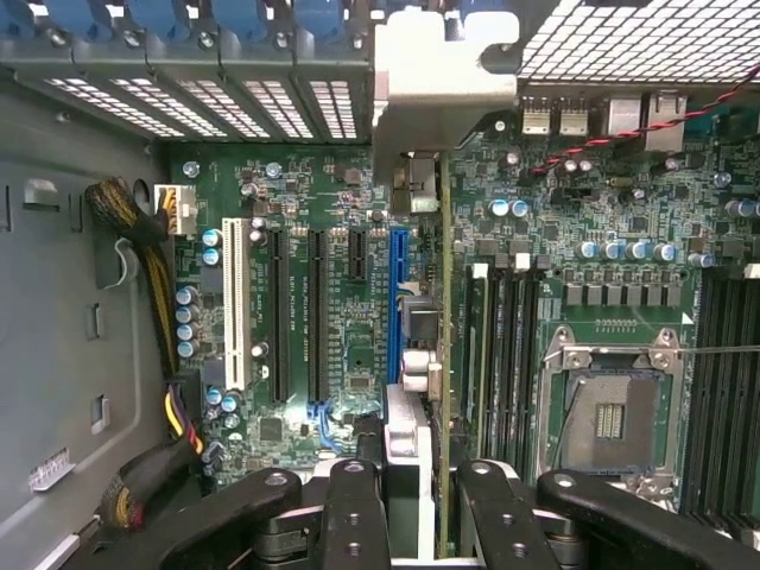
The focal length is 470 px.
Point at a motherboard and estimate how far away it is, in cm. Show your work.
Pixel: (574, 272)
Edges: (179, 322), (748, 322)
Apparent span = 748 - 179 = 569 px
Real span ≈ 29.5 cm
Distance from the camera = focal length × real span / apparent span = 470 × 29.5 / 569 = 24.4 cm
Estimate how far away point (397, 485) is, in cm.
11.5
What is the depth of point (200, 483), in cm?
24.2
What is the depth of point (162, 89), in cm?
14.9
